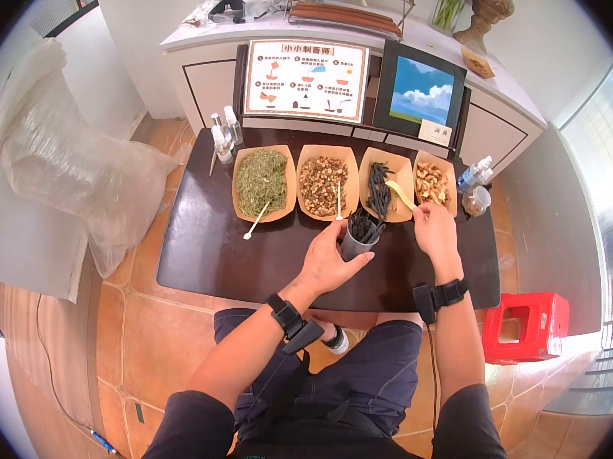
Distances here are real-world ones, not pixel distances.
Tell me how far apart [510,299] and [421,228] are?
94.4 centimetres

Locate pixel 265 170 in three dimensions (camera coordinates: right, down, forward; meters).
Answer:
(-0.079, -0.115, 0.440)

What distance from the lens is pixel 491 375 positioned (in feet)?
2.470

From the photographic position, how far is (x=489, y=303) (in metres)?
0.400

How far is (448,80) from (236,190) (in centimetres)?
59.7

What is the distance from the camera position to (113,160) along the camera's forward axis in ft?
2.207

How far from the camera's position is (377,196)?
1.537ft

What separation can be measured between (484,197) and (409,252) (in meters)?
0.234

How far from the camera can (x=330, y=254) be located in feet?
1.191

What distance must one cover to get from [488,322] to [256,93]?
1.280 metres

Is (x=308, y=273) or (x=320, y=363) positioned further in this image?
(x=320, y=363)

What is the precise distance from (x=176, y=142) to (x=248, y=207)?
1079 millimetres

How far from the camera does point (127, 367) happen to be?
76.5 cm

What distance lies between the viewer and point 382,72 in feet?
1.499

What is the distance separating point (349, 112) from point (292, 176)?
24.0 centimetres

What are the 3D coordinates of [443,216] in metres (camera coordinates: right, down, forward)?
(0.227, -0.024, 0.343)

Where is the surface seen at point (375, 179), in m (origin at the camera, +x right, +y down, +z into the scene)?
(0.149, -0.108, 0.483)

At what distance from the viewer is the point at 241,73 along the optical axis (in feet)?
1.545

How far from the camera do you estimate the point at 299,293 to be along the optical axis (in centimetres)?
35.9
